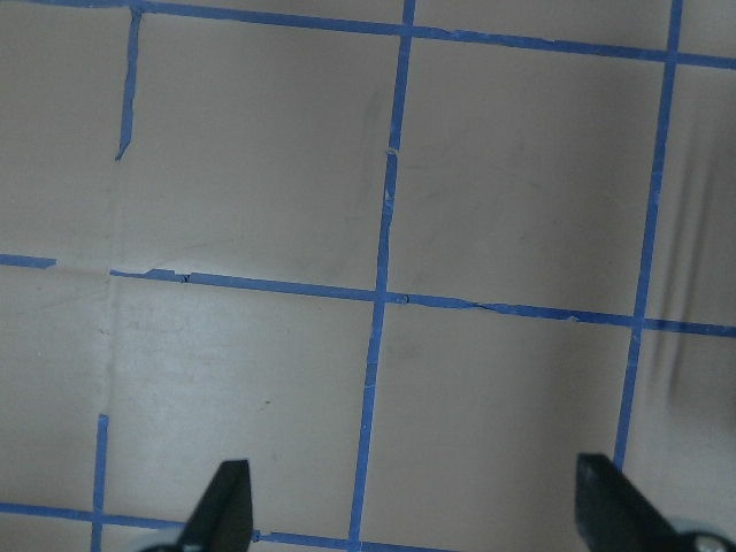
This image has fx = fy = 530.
Of pixel x=158, y=41 and pixel x=240, y=498, the more remote from the camera is pixel x=158, y=41.
Measured from the camera, pixel x=269, y=335 is 493 mm away.
The image puts pixel x=152, y=192 at a depth of 486 mm.
The camera sees pixel x=453, y=168 at a depth of 481 mm.
Along the camera's viewing axis, pixel x=247, y=355 is 495 mm out.
Pixel x=184, y=130 lies at a distance from pixel x=152, y=192 of about 63 mm.
Relative to the camera, pixel x=184, y=130 sits at a depth of 483 mm.
